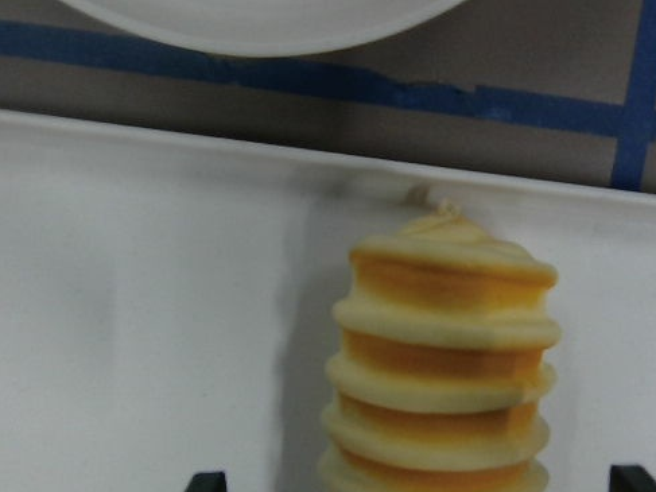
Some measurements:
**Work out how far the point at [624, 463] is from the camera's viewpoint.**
8.0in.

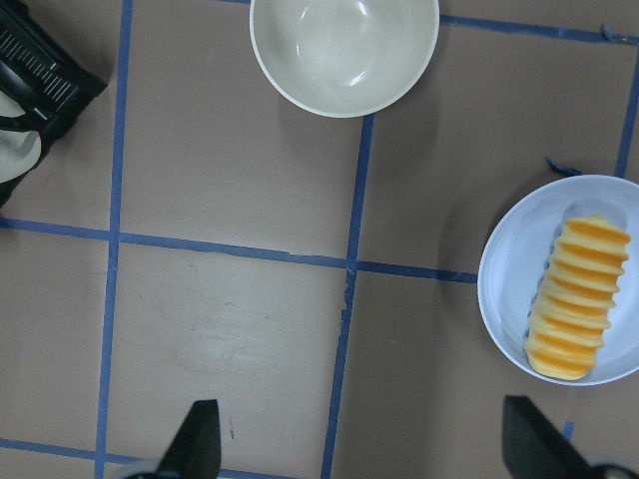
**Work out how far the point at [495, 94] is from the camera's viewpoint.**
17.2in.

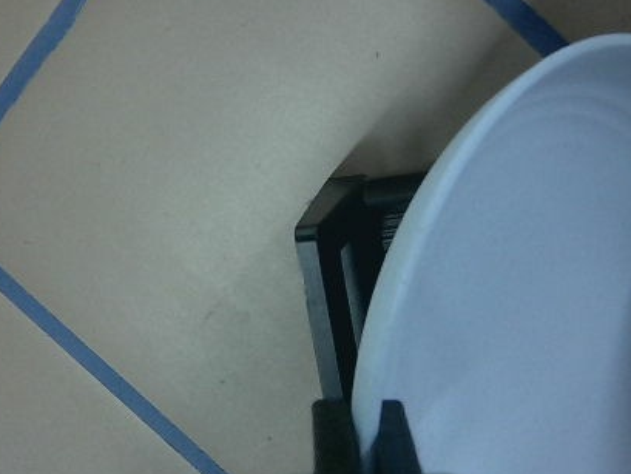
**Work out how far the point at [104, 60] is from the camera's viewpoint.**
11.5in.

